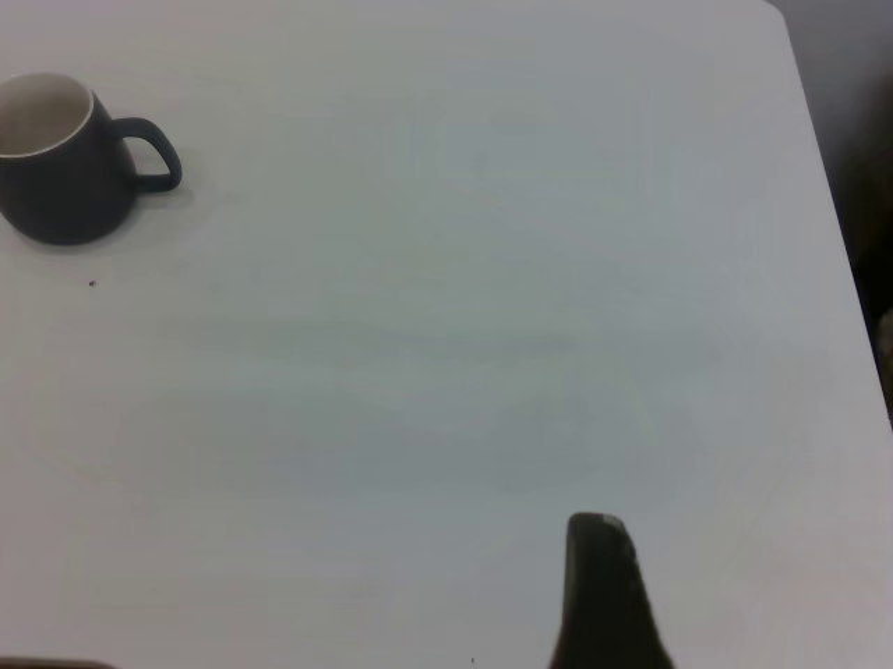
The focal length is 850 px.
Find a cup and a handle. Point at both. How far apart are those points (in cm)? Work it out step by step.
Cup: pixel (73, 184), depth ~ 54.5 cm
Handle: pixel (141, 128), depth ~ 56.8 cm
Difference in the image plane ~ 5.5 cm
Depth difference = 56.8 - 54.5 = 2.3 cm
Total distance = sqrt(difference in the image plane**2 + depth difference**2) = sqrt(5.5**2 + 2.3**2) = 6.0 cm
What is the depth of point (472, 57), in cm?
69.7
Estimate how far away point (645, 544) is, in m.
0.480
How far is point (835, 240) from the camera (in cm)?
59.5
